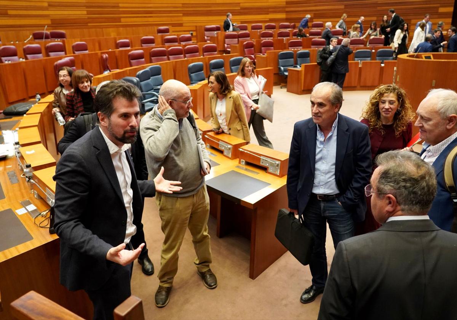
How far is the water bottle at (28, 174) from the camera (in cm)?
242.2
